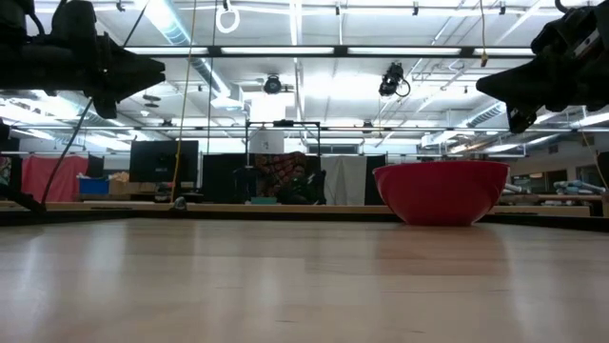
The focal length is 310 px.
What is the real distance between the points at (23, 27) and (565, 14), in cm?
67.3
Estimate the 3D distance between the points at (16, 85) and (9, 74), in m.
0.016
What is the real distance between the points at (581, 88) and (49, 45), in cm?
63.8
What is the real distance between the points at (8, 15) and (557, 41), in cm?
67.4
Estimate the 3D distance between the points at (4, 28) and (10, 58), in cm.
5.0
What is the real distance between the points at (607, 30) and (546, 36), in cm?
11.3
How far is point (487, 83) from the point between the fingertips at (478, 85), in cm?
1.2
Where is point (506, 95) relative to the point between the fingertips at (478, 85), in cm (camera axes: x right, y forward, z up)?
3.4, -0.4, -1.4
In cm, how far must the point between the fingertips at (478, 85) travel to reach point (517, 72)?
4.2
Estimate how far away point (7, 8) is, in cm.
37.7
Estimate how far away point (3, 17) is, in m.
0.371
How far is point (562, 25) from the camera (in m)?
0.378
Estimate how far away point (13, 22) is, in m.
0.380
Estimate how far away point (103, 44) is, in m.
0.394
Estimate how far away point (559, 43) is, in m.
0.385
